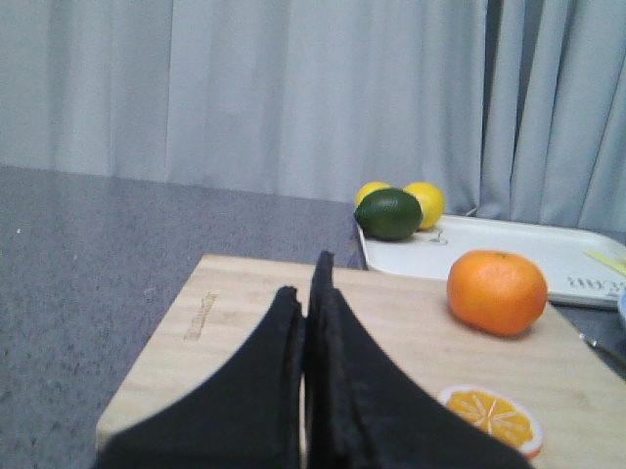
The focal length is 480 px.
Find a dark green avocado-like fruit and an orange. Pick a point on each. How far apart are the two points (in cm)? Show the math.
Dark green avocado-like fruit: pixel (387, 215), depth ≈ 59.3 cm
Orange: pixel (496, 288), depth ≈ 36.3 cm
Offset across the image ≈ 7.1 cm
Depth offset = 59.3 - 36.3 = 23.0 cm
Total distance = sqrt(offset across the image^2 + depth offset^2) = sqrt(7.1^2 + 23.0^2) = 24.1 cm
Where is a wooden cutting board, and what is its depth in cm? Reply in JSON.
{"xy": [544, 368], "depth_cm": 33.7}
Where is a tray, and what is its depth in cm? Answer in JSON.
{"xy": [579, 280], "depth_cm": 56.0}
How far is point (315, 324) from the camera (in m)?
0.114
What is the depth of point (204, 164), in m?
0.791
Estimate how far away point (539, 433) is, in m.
0.265
